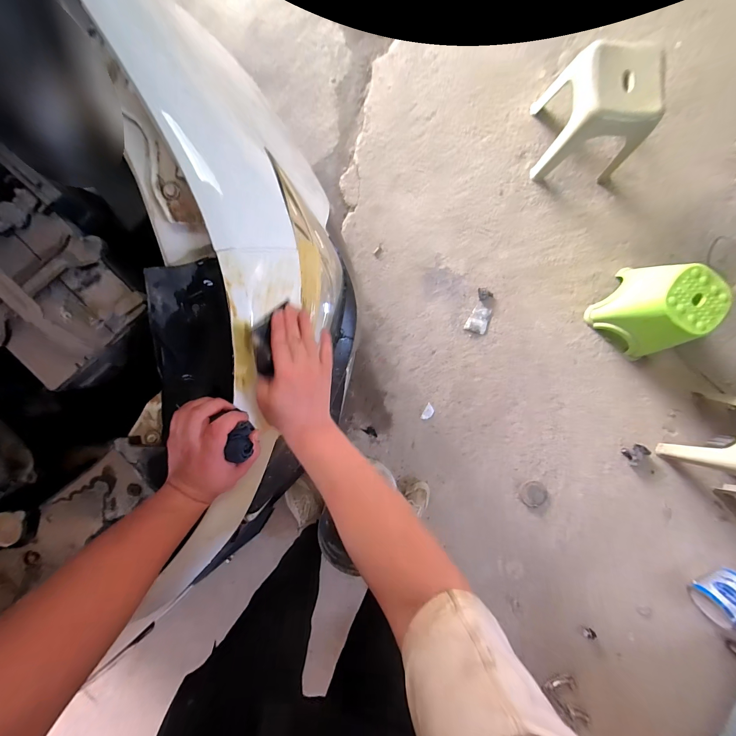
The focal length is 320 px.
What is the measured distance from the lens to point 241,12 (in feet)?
4.380

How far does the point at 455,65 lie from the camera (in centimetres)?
133.7

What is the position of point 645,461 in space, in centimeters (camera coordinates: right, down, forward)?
(114.9, 38.5, 130.8)

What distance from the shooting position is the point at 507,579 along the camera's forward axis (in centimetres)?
132.7

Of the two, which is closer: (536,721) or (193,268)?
(536,721)

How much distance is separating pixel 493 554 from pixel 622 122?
167.1 cm

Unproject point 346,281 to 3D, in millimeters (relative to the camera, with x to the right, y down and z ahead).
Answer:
(-42, -170, 619)

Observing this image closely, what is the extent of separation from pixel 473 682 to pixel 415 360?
1117mm

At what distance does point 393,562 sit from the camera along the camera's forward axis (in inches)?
13.40

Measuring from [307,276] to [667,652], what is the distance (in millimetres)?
2103

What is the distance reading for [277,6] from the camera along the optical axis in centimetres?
133.6

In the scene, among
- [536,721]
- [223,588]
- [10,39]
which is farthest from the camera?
[223,588]

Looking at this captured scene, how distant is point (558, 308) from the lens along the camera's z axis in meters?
1.330

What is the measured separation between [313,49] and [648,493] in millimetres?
2366

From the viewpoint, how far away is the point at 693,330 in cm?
103.5

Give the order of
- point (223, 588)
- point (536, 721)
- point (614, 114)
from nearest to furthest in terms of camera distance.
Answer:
point (536, 721), point (614, 114), point (223, 588)

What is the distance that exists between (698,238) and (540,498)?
4.320ft

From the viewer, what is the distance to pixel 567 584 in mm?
1342

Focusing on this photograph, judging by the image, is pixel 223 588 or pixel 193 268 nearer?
pixel 193 268

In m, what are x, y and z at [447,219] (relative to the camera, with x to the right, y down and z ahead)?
(0.336, -0.625, 1.328)

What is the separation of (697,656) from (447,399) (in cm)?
151.4

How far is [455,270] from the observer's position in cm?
133.1
